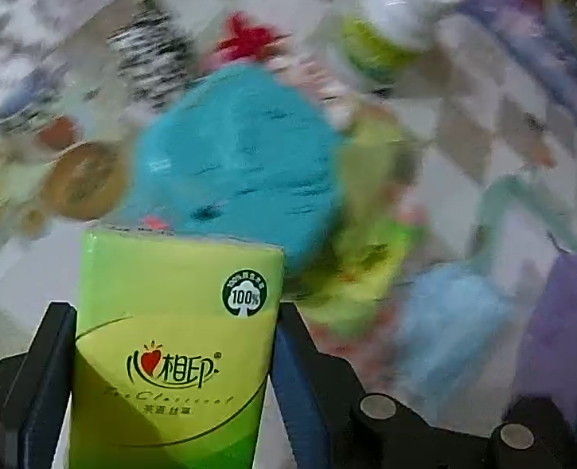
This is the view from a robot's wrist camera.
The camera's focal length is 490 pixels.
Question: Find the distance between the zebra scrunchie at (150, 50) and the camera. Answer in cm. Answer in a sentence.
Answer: The z-distance from the camera to the zebra scrunchie at (150, 50) is 24.1 cm.

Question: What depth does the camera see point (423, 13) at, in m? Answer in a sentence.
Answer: From the viewpoint of this photo, point (423, 13) is 0.286 m away.

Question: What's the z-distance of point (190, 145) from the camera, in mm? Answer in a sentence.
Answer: From the viewpoint of this photo, point (190, 145) is 183 mm away.

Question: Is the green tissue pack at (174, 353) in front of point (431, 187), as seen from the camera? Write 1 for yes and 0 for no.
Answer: 1

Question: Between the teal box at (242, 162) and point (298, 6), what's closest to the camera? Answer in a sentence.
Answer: Out of the teal box at (242, 162) and point (298, 6), closest to the camera is the teal box at (242, 162).

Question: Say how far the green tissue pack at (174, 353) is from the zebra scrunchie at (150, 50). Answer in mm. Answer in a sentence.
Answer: The zebra scrunchie at (150, 50) lies at a distance from the green tissue pack at (174, 353) of about 190 mm.

